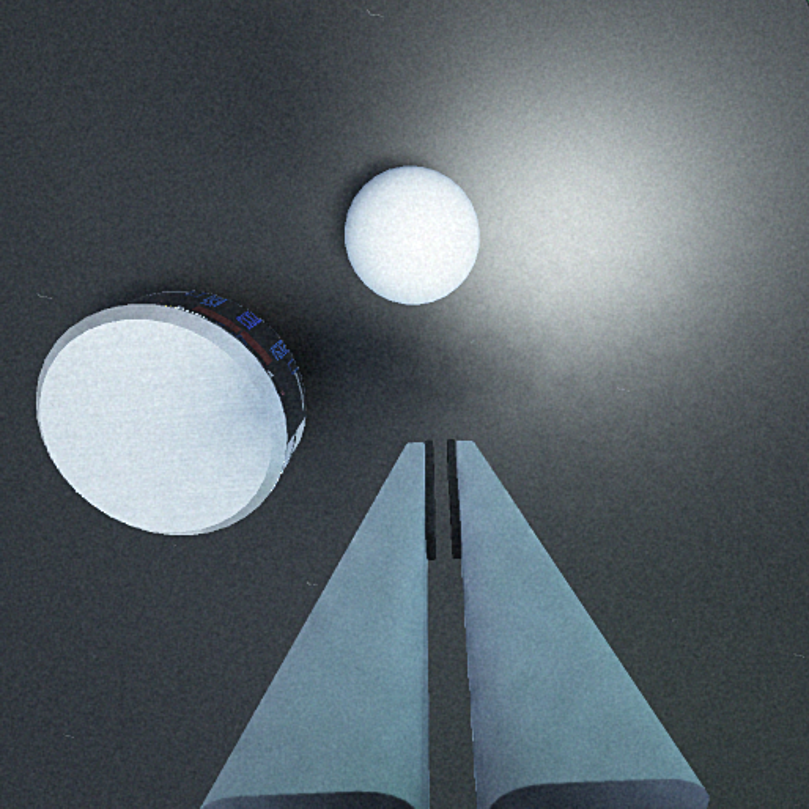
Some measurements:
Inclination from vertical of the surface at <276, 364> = 0 degrees
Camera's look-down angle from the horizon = 68 degrees
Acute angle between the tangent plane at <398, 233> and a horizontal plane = 9 degrees
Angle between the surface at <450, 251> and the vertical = 53 degrees
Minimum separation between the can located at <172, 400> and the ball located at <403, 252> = 1.7 in
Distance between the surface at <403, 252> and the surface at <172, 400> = 3.6 in
